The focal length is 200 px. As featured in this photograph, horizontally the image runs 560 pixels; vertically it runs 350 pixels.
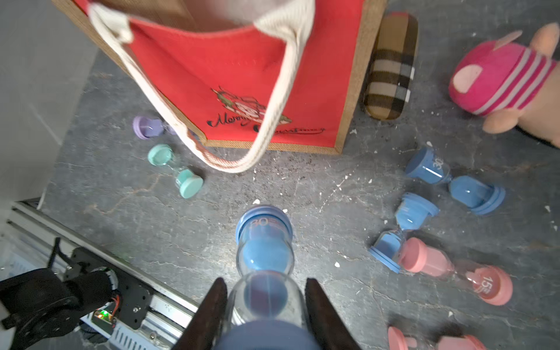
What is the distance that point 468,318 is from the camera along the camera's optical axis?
274mm

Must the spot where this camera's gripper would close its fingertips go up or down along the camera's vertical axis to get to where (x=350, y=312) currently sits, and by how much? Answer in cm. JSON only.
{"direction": "down", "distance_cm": 14.7}

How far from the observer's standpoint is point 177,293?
1.172 feet

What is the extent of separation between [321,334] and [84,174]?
1.860ft

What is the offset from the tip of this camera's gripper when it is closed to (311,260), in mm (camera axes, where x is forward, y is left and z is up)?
(225, -66, -79)

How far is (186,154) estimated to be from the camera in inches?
15.18

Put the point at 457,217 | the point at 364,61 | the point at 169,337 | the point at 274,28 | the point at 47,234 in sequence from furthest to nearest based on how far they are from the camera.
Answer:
the point at 47,234 → the point at 169,337 → the point at 457,217 → the point at 364,61 → the point at 274,28

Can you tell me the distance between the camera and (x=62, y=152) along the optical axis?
0.450m

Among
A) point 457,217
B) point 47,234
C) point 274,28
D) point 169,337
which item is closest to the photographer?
point 274,28

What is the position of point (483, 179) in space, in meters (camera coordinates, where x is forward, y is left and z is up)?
(0.289, -0.313, -0.006)

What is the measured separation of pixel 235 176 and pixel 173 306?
246 millimetres

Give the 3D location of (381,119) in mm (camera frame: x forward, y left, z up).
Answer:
(307, -173, 81)

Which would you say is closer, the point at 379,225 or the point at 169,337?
the point at 379,225

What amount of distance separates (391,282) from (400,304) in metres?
0.030

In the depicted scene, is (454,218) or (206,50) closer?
(206,50)

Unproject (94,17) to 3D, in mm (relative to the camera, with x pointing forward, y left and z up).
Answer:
(135, 122, 102)

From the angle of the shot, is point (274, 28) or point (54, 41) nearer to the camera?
point (274, 28)

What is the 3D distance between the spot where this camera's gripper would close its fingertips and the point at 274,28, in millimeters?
128

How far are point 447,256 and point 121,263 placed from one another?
0.566m

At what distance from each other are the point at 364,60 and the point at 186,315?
435 millimetres

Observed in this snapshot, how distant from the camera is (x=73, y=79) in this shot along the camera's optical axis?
0.490m

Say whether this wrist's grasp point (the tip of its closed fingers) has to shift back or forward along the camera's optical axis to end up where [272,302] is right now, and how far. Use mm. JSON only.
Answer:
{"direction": "back", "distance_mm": 27}

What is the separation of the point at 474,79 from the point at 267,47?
0.294 m

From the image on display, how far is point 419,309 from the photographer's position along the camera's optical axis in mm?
286

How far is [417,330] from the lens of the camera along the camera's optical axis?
0.929 feet

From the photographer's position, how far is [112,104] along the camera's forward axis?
17.19 inches

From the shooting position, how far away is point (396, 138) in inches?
12.49
